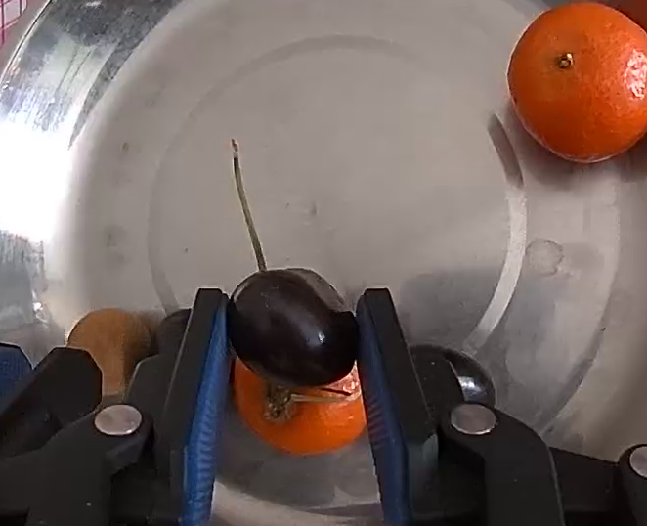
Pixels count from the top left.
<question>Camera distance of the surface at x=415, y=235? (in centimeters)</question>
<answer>Along the camera's viewing axis, the surface at x=415, y=235 is 16.8 cm out.</answer>
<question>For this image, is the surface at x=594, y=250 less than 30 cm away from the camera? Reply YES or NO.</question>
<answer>YES</answer>
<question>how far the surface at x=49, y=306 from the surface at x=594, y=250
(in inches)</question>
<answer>The direct distance between the surface at x=49, y=306 and the surface at x=594, y=250 works out to 6.7 in.</answer>
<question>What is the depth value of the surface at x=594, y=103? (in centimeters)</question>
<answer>The camera sees the surface at x=594, y=103 at a depth of 12.6 cm.</answer>
